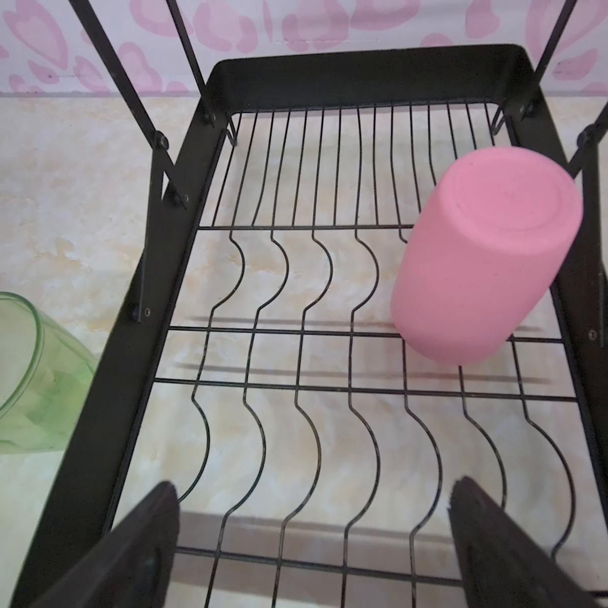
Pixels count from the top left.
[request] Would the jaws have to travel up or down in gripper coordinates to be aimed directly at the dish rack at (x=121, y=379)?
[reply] Down
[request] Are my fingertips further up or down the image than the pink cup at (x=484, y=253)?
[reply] Down
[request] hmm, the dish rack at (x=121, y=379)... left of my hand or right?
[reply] Left
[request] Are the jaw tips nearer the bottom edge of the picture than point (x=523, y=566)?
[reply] No
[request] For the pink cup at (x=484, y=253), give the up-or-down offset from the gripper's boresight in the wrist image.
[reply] Up by 0.042 m
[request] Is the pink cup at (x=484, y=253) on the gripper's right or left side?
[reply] Right
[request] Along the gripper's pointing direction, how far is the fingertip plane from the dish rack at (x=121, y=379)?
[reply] 0.108 m
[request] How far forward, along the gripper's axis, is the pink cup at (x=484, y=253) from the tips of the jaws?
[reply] 0.074 m
